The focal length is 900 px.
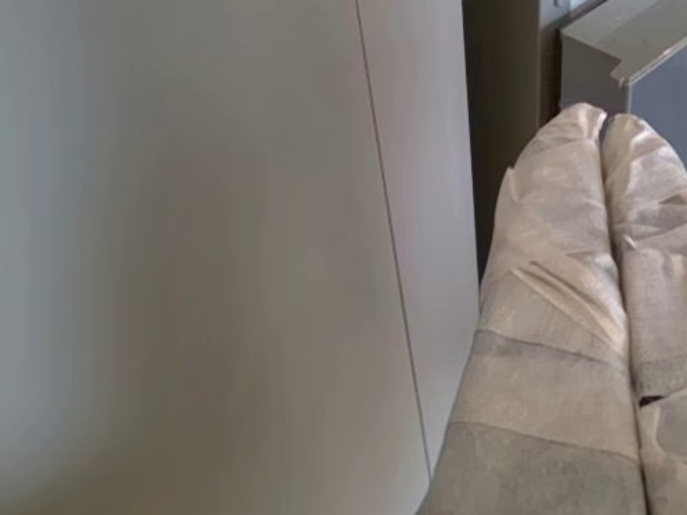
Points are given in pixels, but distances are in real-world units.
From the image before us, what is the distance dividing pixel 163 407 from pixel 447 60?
227 mm

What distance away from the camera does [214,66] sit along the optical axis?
378 mm

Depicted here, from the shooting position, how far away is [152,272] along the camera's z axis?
42.1cm

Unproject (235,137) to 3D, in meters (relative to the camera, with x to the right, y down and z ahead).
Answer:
(-0.046, -0.053, 0.408)

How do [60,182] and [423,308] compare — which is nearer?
[60,182]

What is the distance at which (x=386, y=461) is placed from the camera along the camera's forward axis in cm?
68.0

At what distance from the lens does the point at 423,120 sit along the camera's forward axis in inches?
19.20

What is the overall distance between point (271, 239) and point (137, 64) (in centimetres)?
13.0

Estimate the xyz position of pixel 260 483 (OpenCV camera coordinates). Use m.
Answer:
(-0.048, 0.136, 0.579)

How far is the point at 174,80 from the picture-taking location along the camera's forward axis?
0.369 m

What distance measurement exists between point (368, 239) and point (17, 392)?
190 millimetres

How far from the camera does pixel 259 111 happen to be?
0.406 meters

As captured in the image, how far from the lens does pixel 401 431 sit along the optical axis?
0.670 m

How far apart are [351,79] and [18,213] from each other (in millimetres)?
157

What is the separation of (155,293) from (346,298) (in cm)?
13.3

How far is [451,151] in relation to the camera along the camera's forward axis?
52.1cm

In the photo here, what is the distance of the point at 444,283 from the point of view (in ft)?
1.953

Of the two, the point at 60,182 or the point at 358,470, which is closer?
the point at 60,182

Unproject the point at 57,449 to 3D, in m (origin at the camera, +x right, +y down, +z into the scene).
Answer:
(-0.125, 0.085, 0.444)
